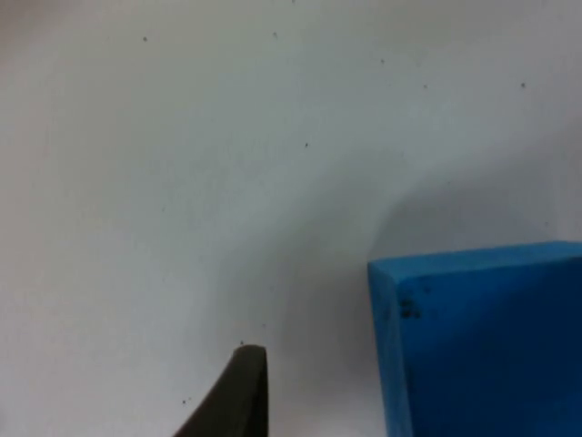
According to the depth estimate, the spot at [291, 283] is 14.5 centimetres from the camera.
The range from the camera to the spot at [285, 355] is 14.6 centimetres.
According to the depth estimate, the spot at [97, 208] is 14.6 centimetres from the camera.
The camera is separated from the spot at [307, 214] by 14.5 centimetres.
